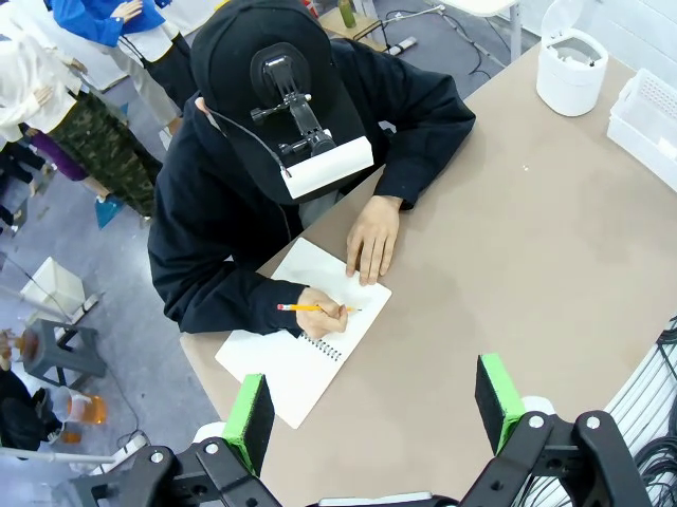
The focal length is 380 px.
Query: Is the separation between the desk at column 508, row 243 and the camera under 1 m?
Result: yes
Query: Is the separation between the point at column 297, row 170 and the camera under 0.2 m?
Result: no
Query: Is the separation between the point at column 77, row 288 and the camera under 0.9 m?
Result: no
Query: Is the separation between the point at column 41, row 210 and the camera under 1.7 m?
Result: no
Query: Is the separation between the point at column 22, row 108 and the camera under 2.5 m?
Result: yes
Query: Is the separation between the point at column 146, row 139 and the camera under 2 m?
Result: no
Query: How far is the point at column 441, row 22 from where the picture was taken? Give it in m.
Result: 2.1 m
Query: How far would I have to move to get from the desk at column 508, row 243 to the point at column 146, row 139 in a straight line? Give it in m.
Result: 2.7 m
